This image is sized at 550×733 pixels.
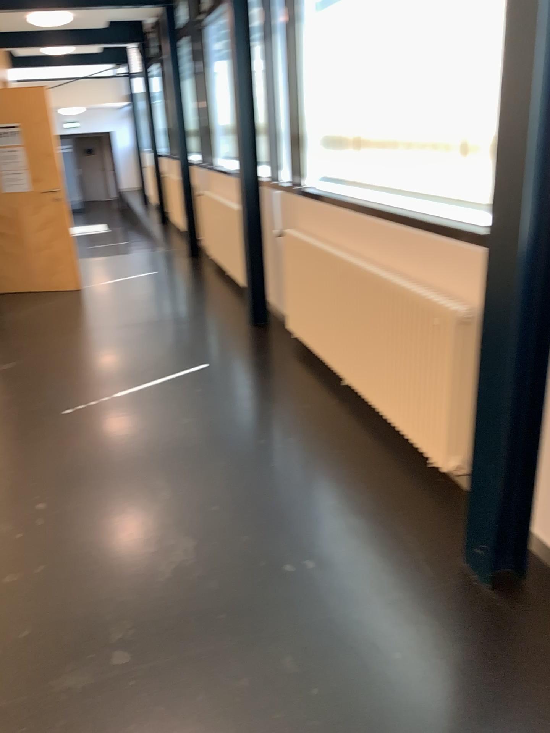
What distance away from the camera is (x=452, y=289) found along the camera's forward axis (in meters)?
2.63

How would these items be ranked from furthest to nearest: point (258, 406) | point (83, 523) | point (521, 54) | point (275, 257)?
1. point (275, 257)
2. point (258, 406)
3. point (83, 523)
4. point (521, 54)

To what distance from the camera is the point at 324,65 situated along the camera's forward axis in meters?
4.45

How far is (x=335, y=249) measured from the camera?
3.81 metres

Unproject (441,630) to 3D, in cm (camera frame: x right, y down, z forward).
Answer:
(54, 87, 197)

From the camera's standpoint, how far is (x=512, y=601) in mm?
2072

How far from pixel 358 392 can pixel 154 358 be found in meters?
1.55

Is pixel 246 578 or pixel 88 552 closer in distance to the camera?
pixel 246 578

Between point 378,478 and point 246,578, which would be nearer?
point 246,578

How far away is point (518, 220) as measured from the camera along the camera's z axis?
172 centimetres

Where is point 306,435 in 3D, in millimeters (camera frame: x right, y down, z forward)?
(173, 405, 3229)

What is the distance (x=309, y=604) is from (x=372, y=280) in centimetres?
181

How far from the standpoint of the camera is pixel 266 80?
178 inches

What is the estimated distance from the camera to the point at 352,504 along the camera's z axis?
2.64 m

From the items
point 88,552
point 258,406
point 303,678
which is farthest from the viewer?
point 258,406

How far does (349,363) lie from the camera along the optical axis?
12.6ft

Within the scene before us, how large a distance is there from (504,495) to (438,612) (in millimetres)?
449

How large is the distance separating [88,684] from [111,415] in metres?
1.88

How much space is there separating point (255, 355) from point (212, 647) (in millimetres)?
2618

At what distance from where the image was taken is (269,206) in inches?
192

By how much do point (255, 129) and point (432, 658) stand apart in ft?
13.0

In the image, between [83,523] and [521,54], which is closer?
[521,54]

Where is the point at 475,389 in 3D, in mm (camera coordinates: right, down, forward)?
(791, 121, 2398)
